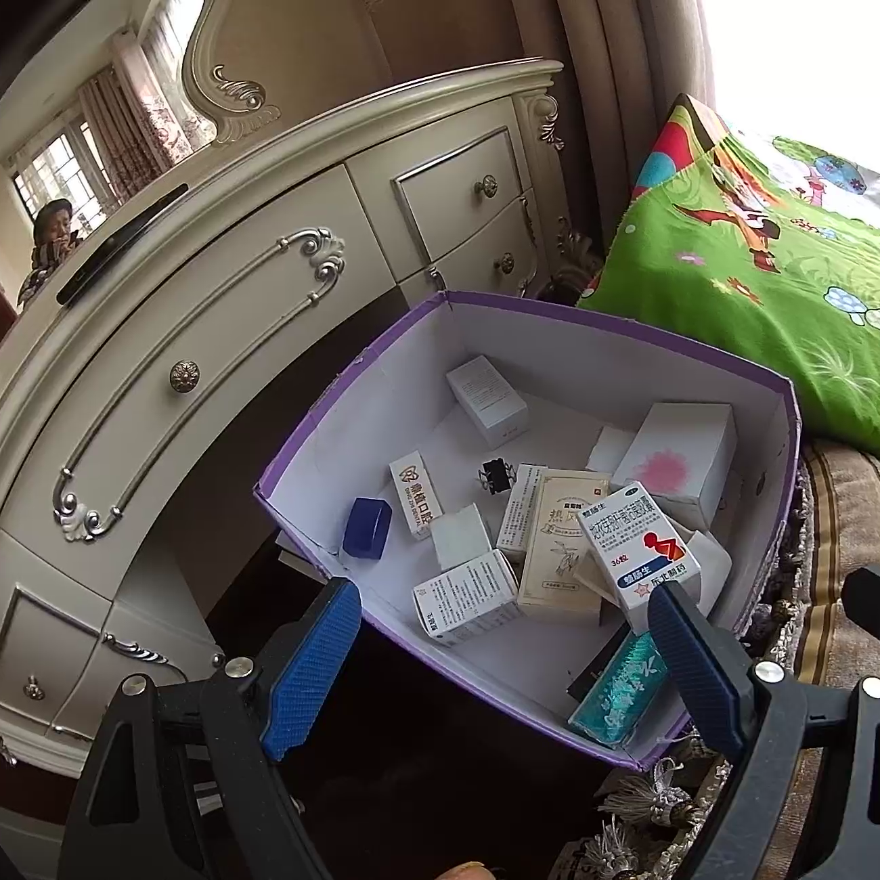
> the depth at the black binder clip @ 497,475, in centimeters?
About 32.6 cm from the camera.
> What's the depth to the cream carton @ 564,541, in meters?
The depth is 0.260 m.
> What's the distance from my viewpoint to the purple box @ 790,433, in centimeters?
Approximately 20.4 cm.
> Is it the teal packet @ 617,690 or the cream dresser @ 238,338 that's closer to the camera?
the teal packet
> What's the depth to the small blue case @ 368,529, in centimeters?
The small blue case @ 368,529 sits about 33.0 cm away.
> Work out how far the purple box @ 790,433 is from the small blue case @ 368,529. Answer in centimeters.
~31.6 cm
